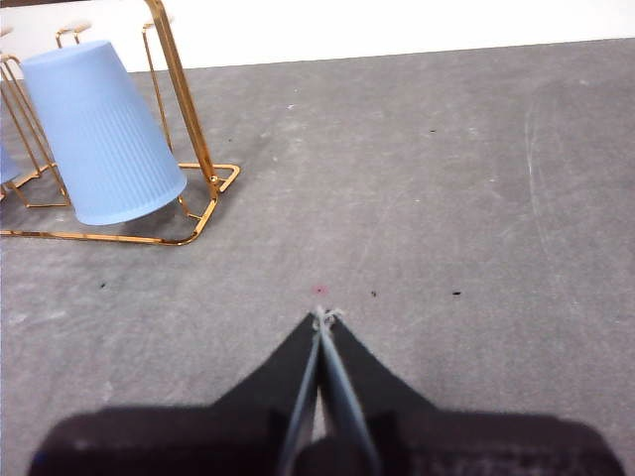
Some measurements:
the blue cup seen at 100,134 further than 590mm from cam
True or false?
false
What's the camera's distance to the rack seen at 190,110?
354mm
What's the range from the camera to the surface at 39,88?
270mm
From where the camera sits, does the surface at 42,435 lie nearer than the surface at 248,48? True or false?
true
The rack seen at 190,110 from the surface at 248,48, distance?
410mm
